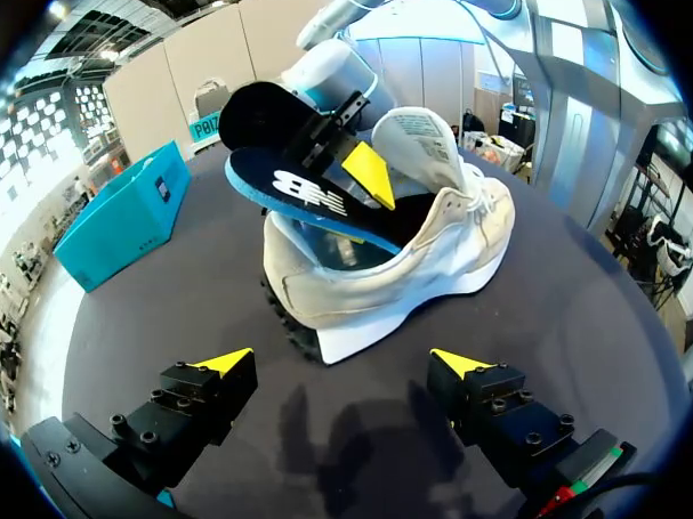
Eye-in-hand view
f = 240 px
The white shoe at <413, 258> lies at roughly 14.9 cm from the camera.
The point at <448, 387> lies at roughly 7.8 cm from the camera.
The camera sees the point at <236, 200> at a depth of 42.1 cm.
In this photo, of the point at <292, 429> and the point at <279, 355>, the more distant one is the point at <279, 355>.
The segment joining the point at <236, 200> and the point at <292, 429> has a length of 40.2 cm.
